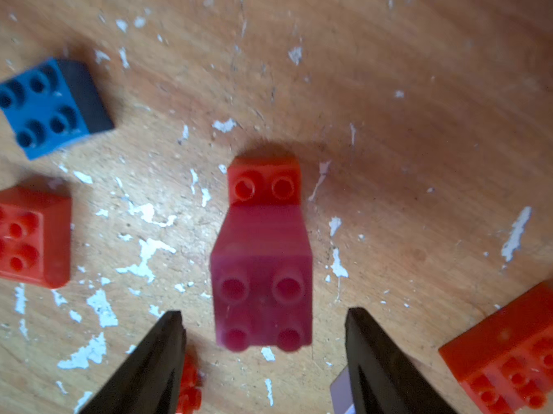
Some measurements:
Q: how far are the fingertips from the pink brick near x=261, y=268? 2.7 cm.
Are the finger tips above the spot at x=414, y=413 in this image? Yes.
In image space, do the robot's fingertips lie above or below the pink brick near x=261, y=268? Below.
